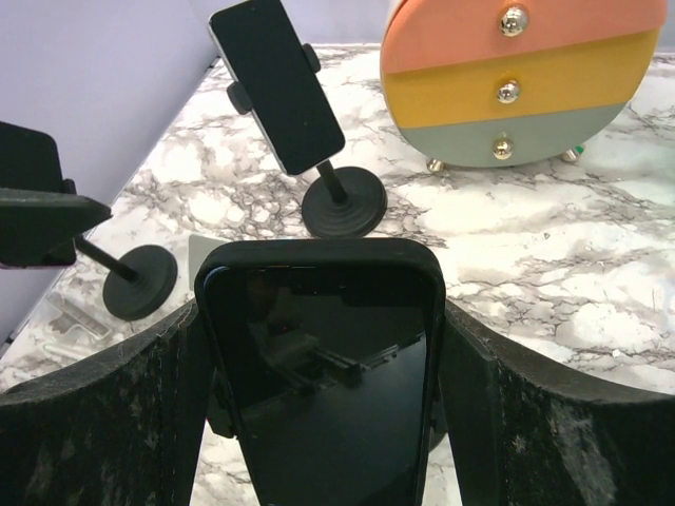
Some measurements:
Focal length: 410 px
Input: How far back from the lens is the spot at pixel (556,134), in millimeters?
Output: Approx. 420 millimeters.
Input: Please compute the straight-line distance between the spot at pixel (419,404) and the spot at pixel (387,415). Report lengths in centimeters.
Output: Approx. 1.2 centimeters.
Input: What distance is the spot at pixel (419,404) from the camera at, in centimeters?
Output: Approx. 13.8 centimeters.
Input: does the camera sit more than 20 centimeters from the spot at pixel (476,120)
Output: Yes.
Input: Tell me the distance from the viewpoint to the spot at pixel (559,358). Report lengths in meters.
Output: Approx. 0.379 meters.
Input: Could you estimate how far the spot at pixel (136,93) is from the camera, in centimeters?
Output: Approx. 73.7 centimeters.
